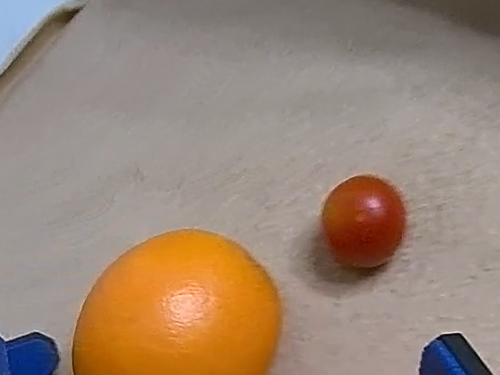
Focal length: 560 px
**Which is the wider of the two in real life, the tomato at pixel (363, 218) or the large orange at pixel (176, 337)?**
large orange

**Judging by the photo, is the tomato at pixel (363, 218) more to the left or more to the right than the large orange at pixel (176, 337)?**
right

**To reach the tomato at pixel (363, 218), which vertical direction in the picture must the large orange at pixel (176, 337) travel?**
up

